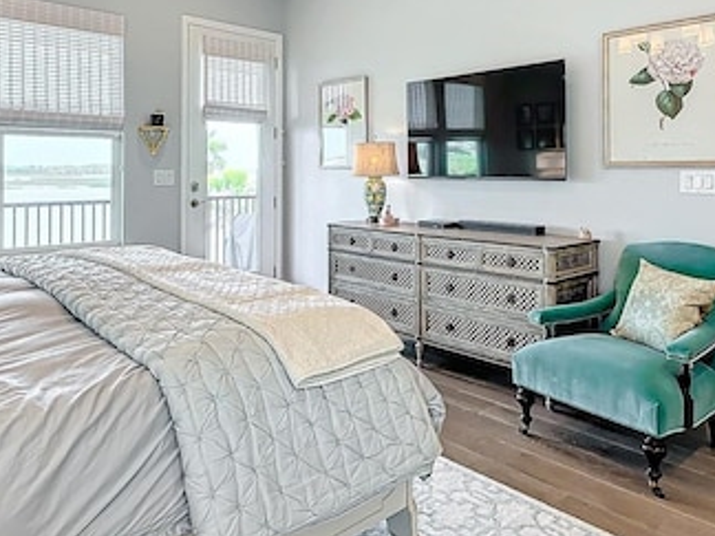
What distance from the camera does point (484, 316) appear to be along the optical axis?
11.3 ft

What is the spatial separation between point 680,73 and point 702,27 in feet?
0.78

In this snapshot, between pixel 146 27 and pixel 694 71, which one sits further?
pixel 146 27

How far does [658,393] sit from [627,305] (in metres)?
0.60

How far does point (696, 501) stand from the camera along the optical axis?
240 cm

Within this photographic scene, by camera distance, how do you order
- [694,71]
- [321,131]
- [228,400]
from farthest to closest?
[321,131]
[694,71]
[228,400]

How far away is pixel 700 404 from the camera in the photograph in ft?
8.39

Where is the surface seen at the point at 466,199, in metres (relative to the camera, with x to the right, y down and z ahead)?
(0.74, -0.50, 4.07)

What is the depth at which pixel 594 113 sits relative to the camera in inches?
131

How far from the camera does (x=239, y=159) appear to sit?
16.6 feet

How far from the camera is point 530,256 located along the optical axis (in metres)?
3.18

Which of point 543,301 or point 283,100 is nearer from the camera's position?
point 543,301

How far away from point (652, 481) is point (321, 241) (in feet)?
10.6

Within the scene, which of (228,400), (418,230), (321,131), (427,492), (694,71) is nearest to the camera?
(228,400)

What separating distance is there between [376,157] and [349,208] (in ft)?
2.80

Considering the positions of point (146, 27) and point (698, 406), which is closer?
point (698, 406)

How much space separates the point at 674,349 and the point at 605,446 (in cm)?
63

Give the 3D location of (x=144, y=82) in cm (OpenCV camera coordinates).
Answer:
(-161, -142, 433)

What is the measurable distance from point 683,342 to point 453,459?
1.04 metres

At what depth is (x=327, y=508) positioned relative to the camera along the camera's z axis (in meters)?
1.68

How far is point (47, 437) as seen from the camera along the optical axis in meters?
1.28

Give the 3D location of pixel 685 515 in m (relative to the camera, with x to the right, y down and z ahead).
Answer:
(1.15, 0.83, 2.32)

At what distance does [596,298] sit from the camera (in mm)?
3120
